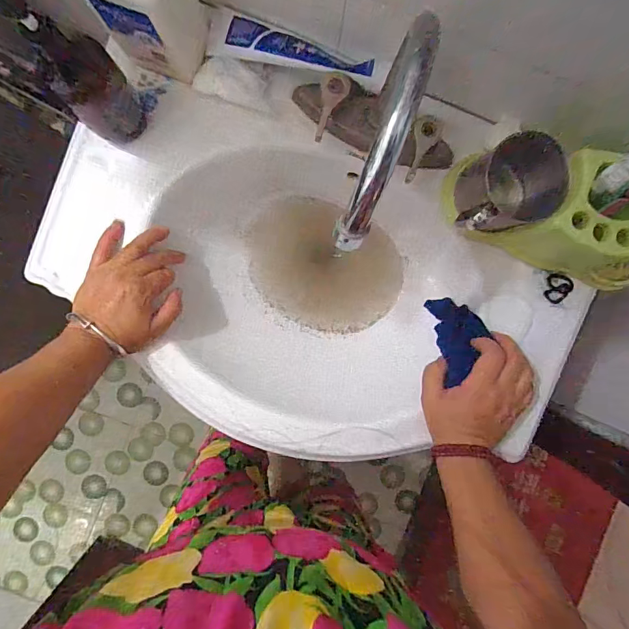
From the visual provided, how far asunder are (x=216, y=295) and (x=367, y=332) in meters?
0.204

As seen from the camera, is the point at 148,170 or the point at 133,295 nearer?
the point at 133,295

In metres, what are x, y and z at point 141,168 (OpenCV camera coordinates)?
(-0.190, -0.160, 0.455)

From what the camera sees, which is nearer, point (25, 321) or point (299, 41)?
point (299, 41)

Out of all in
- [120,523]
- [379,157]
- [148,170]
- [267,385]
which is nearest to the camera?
[379,157]

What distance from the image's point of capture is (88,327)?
1.347 feet

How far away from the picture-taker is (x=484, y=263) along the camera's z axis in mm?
466

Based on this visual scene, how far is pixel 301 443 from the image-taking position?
46.6cm

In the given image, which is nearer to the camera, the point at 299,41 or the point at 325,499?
the point at 299,41

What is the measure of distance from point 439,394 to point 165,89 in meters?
0.443

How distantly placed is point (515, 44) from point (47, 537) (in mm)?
1593

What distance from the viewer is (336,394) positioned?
51.4 cm

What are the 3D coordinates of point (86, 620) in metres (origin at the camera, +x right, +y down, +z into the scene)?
(-0.119, 0.160, 0.216)

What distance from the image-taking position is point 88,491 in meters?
1.242

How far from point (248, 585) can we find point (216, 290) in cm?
34.6

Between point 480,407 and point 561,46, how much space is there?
35.4 centimetres

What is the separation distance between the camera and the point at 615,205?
14.67 inches

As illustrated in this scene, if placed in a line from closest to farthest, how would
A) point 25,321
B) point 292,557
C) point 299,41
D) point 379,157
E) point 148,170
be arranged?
point 379,157 < point 292,557 < point 299,41 < point 148,170 < point 25,321

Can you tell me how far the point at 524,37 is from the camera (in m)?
0.408

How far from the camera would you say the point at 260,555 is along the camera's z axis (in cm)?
29.8

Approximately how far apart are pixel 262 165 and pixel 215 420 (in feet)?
0.994

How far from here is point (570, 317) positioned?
1.532 ft

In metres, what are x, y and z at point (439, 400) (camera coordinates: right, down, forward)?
(0.135, 0.093, 0.449)
